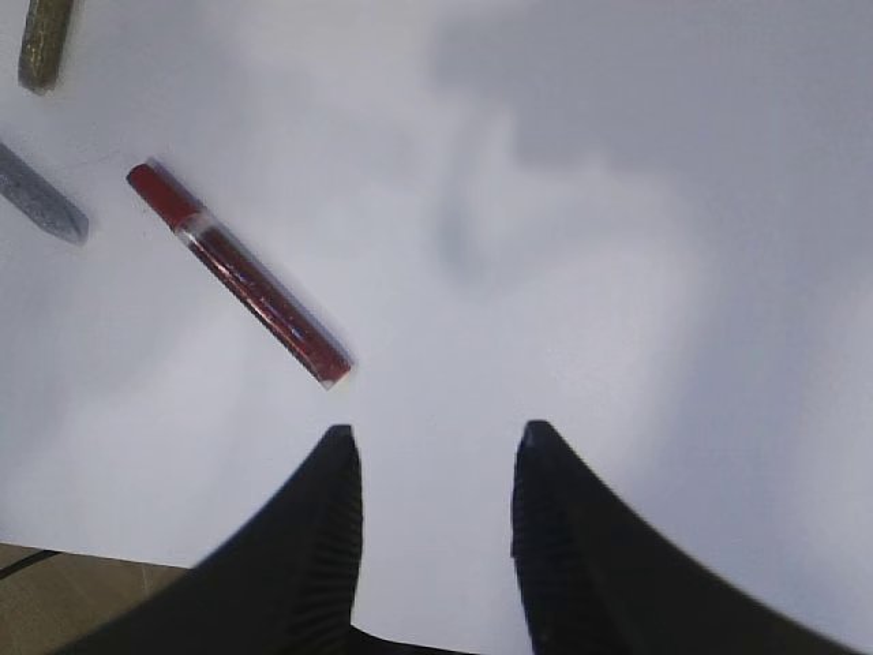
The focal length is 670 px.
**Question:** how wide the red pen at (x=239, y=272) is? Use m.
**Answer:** I'd estimate 0.018 m.

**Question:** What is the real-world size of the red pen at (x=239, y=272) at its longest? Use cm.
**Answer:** Probably 13.0 cm.

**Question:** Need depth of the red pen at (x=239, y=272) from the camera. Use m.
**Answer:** That's 0.295 m.

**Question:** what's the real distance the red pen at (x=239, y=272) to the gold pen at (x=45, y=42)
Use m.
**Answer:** Roughly 0.135 m.

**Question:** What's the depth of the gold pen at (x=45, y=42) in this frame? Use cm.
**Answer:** Estimated at 30.1 cm.

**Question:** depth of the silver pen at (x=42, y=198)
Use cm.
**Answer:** Approximately 32.3 cm.

